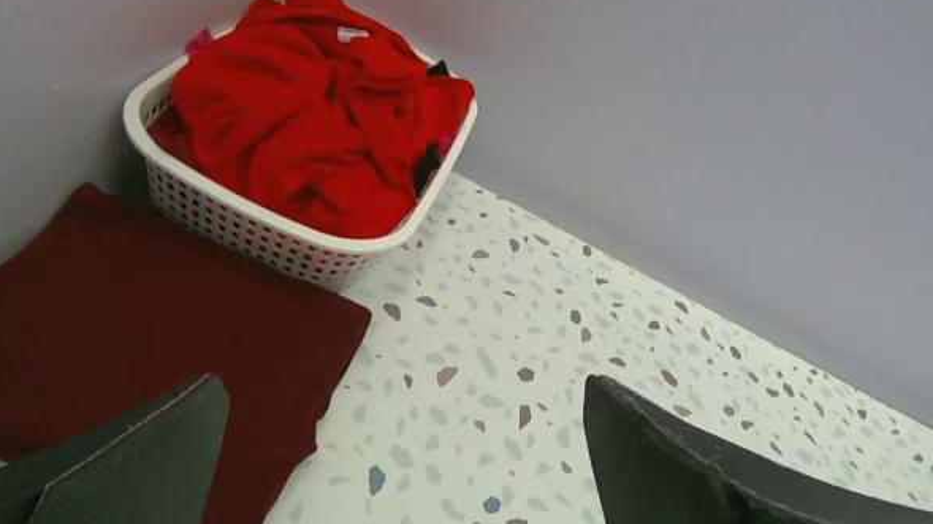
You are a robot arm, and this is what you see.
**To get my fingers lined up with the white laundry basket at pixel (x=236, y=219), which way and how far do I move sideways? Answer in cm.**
Best guess: 13.4 centimetres to the left.

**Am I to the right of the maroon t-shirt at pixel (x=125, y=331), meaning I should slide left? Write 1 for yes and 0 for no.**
1

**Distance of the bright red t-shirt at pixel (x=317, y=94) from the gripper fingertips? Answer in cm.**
Looks like 38.6 centimetres.

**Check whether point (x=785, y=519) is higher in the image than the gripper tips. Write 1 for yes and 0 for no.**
0.

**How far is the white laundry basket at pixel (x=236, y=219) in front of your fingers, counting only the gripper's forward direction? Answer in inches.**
Looks like 10.0 inches.

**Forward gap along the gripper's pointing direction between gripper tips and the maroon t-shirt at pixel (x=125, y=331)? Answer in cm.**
The maroon t-shirt at pixel (x=125, y=331): 16.6 centimetres.

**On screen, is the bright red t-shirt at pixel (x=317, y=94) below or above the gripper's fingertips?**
In the photo, the bright red t-shirt at pixel (x=317, y=94) is above the gripper's fingertips.

